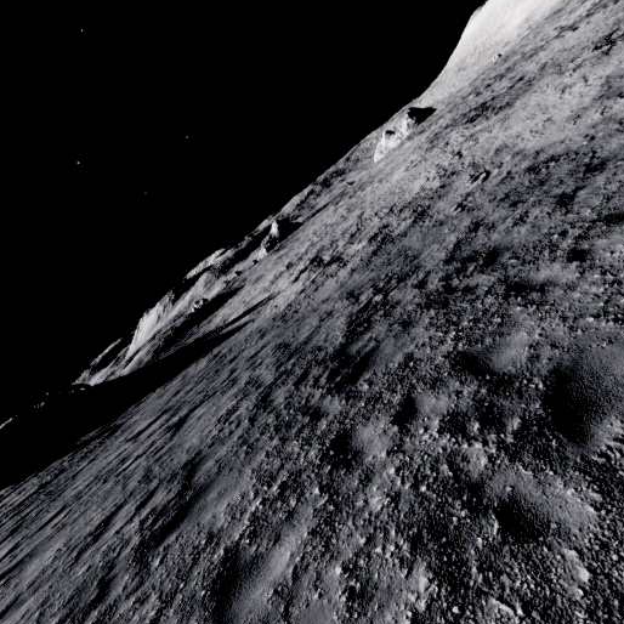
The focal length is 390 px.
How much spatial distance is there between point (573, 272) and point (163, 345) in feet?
196

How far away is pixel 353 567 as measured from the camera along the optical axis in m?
3.40

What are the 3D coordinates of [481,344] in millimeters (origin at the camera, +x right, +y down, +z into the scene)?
(2502, 493, 5809)

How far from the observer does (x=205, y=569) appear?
454 cm

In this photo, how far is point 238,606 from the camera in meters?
3.72

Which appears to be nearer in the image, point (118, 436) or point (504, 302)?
point (504, 302)

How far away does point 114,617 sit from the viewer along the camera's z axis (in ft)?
15.3

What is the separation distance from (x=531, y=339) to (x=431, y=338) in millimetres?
1966

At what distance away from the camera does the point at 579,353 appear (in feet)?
14.4

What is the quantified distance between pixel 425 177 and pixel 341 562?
29.1 meters

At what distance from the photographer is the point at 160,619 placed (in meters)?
4.16

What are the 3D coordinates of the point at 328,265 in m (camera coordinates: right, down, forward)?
(1.04, -2.98, 25.73)

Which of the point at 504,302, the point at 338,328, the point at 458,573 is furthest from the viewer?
the point at 338,328

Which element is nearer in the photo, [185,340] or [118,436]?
[118,436]

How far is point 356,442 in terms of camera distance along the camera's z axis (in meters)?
5.27

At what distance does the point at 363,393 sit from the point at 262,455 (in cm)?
204

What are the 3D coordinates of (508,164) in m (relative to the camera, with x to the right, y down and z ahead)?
(8.19, -6.12, 16.98)

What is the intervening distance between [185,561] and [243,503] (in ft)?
3.38

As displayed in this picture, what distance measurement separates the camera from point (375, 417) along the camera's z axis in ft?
18.4

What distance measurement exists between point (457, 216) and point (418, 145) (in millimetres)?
47272

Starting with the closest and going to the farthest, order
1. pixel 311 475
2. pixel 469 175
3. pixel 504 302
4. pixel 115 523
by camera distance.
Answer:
pixel 311 475 < pixel 504 302 < pixel 115 523 < pixel 469 175

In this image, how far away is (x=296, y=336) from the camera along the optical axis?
13.5 metres

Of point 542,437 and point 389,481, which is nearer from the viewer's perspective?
point 542,437
